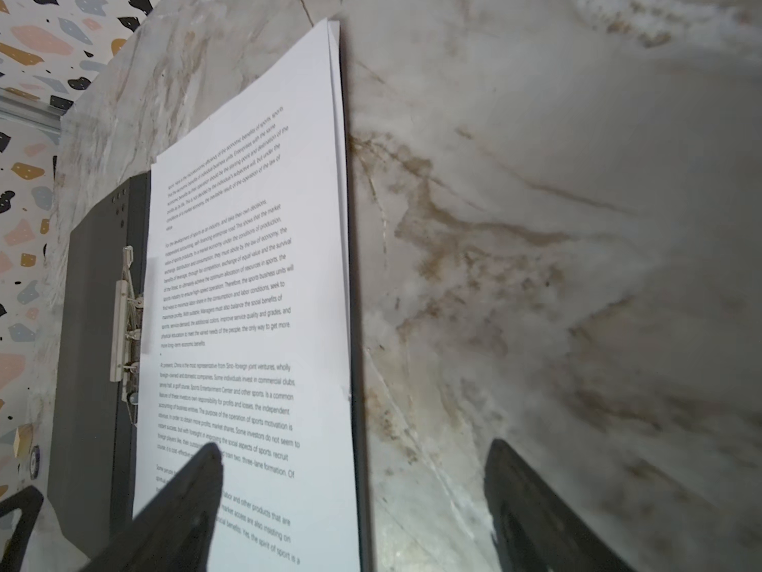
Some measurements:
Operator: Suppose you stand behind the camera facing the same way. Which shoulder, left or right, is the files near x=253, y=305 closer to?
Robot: Left
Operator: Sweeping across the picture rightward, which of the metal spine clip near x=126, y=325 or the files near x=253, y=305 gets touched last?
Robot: The files
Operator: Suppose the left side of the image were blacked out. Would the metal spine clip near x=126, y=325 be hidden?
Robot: Yes
